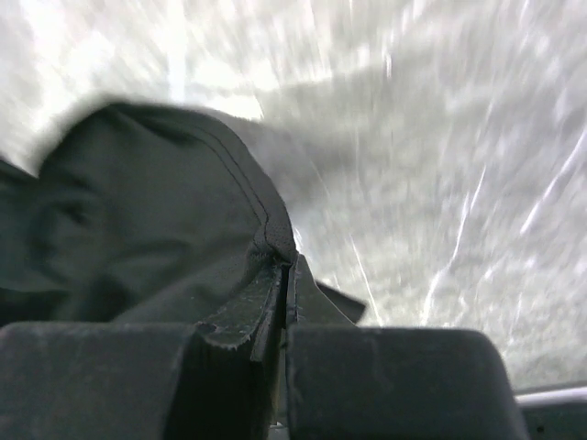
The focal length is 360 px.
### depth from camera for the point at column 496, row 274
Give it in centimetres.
Approximately 27.7 centimetres.

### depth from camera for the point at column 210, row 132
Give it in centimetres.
Approximately 26.1 centimetres.

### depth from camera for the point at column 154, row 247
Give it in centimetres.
Approximately 28.4 centimetres.

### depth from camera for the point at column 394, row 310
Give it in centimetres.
Approximately 29.5 centimetres.

